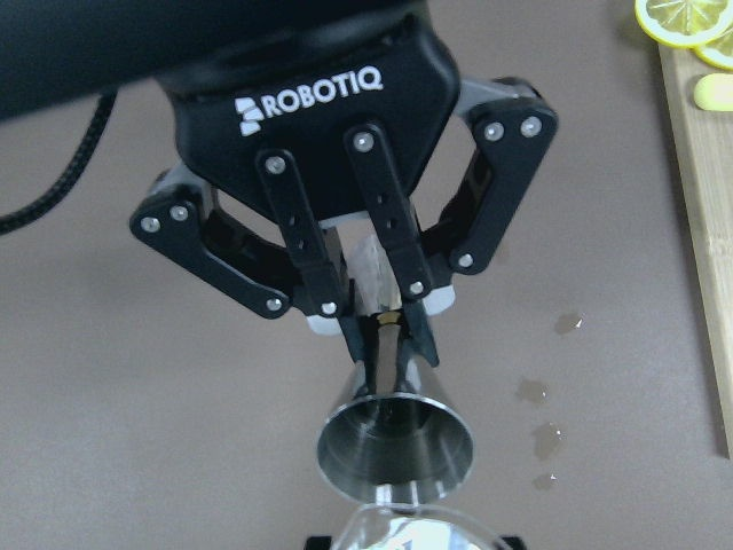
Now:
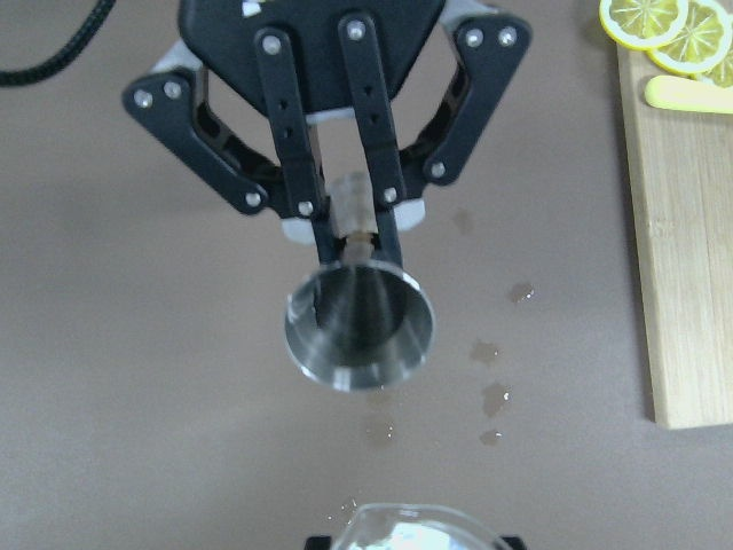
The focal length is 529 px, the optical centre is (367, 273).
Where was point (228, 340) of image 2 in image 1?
[261, 391]
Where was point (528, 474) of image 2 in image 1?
[589, 520]
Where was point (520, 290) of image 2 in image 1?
[567, 321]
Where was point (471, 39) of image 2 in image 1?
moved
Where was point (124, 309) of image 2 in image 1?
[156, 365]
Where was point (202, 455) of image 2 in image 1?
[243, 509]
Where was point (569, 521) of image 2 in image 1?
out of view
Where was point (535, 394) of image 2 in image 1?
[591, 433]
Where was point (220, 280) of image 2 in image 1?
[248, 329]
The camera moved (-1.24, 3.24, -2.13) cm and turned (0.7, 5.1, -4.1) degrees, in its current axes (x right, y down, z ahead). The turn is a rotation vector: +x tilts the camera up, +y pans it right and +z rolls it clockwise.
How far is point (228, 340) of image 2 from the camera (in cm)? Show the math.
Same point in image 1: (261, 391)
Lens distortion: small
Without the rotation = (261, 391) rotated by (-0.7, -5.1, 4.1) degrees = (202, 391)
Shift in y = 391 - 340 = 51 px
Pixels from centre = 391 - 273 = 118 px
Depth = (focal length × move down - pixels from centre × move ahead) / shift = (529 × 3.24 - 118 × (-2.13)) / 51 = (1713.96 - (-251.34)) / 51 = 1965.3 / 51 = 38.5 cm
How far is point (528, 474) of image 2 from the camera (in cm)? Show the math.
Same point in image 1: (589, 520)
Lens distortion: small
Without the rotation = (589, 520) rotated by (-0.7, -5.1, 4.1) degrees = (519, 533)
Shift in y = 533 - 474 = 59 px
Pixels from centre = 533 - 273 = 260 px
Depth = (focal length × move down - pixels from centre × move ahead) / shift = (529 × 3.24 - 260 × (-2.13)) / 59 = (1713.96 - (-553.8)) / 59 = 2267.76 / 59 = 38.4 cm
